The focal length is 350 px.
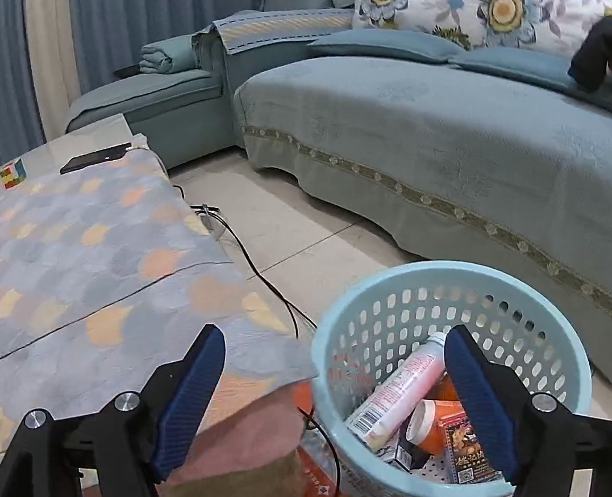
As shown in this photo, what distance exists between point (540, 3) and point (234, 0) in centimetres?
217.9

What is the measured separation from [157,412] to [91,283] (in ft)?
0.96

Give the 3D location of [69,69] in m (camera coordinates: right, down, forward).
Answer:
(-1.600, -1.160, 1.697)

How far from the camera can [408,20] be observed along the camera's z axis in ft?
3.66

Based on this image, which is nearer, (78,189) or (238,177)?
(78,189)

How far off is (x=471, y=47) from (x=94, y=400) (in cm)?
136.4

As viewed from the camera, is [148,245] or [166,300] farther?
[148,245]

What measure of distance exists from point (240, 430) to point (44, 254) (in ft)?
1.16

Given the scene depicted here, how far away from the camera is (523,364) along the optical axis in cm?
33.7

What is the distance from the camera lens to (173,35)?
2002 millimetres

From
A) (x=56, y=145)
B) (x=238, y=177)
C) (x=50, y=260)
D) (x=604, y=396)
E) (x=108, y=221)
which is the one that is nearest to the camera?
(x=50, y=260)

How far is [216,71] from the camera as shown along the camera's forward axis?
1.39 meters

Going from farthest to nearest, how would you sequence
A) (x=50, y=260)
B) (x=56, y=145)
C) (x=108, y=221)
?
(x=56, y=145), (x=108, y=221), (x=50, y=260)

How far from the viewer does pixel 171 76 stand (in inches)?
54.66

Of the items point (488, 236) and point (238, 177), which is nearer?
point (488, 236)

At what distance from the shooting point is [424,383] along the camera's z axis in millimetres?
365

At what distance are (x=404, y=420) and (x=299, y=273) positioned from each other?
584mm

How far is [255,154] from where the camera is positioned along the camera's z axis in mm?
1366

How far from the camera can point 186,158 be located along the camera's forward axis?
1.49 meters

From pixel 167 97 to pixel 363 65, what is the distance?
2.705 ft

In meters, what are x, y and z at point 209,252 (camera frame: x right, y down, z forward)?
(-0.094, 0.004, 0.335)

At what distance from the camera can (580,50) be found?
20.76 inches

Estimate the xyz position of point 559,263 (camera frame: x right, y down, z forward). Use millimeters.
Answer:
(472, 30, 533)
